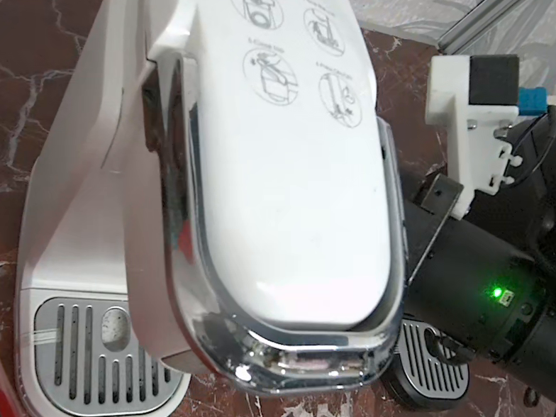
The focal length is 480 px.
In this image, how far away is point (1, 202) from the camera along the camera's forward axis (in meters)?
0.322

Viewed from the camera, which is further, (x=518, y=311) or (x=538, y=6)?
(x=538, y=6)

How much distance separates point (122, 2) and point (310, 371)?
152mm

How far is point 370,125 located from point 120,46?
0.331 ft

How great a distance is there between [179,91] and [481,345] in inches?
7.59

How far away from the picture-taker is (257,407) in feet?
1.241

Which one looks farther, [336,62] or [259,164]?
[336,62]

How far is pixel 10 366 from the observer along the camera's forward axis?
0.287 metres

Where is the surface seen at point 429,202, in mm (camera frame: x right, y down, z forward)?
(72, -2, 239)

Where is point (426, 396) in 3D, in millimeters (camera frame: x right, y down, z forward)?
(137, 166, 458)

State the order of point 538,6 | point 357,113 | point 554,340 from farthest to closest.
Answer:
point 538,6 > point 554,340 > point 357,113

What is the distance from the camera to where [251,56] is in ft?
0.543

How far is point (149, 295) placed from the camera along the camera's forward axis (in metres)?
0.158

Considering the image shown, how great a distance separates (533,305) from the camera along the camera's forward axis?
23.7 cm

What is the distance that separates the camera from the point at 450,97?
28.0cm

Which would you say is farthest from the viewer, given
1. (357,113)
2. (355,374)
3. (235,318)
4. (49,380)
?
(49,380)

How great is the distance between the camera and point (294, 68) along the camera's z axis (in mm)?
174

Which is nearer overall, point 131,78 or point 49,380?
point 131,78

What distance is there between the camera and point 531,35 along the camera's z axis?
32.40 inches

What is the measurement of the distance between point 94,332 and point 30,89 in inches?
7.68

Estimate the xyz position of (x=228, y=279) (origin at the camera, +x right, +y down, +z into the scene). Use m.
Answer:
(-0.015, 0.019, 0.138)

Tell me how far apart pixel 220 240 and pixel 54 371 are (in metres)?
0.206

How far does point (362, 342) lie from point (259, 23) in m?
0.110
